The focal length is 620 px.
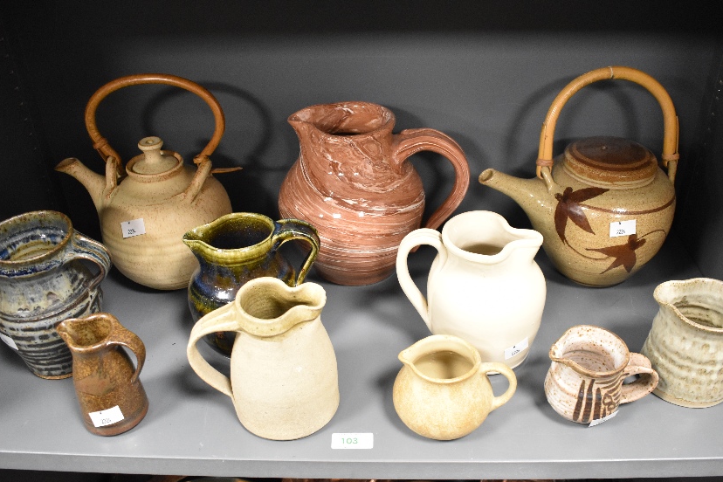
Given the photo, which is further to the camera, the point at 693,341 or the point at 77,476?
the point at 77,476

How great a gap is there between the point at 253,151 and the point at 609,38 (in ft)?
2.25

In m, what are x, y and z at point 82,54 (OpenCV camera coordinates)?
(-0.51, -0.34, 1.14)

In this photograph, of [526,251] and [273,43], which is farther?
[273,43]

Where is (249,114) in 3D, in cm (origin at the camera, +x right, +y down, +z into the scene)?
(-21, -24, 119)

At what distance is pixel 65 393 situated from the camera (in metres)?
0.96

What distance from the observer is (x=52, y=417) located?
92cm

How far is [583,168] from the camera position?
39.5 inches

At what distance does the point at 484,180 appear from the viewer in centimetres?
105

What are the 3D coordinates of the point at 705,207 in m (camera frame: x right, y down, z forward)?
(0.62, -0.06, 1.12)

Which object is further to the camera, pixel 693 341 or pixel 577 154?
pixel 577 154

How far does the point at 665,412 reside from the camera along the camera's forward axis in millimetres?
892

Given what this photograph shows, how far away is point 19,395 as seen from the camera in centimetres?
96

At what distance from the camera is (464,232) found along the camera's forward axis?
0.96m

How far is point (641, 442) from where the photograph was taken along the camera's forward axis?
852mm

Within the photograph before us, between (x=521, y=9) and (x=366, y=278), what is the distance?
0.54m

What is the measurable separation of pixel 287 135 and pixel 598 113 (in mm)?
591

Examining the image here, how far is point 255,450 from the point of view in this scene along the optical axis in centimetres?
86

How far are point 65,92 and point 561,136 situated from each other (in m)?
0.94

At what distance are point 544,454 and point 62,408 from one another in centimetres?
70

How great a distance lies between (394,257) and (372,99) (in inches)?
12.1
